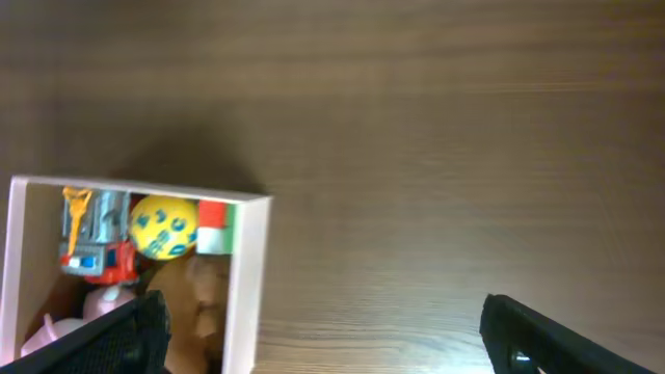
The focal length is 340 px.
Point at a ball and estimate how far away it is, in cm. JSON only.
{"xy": [164, 216], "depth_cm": 29.5}
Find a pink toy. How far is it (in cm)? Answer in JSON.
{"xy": [105, 299], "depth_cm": 31.7}
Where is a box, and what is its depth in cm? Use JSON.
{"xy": [40, 291], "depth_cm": 29.5}
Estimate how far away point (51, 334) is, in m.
0.28
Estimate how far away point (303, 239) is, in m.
0.36
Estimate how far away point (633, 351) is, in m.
0.35
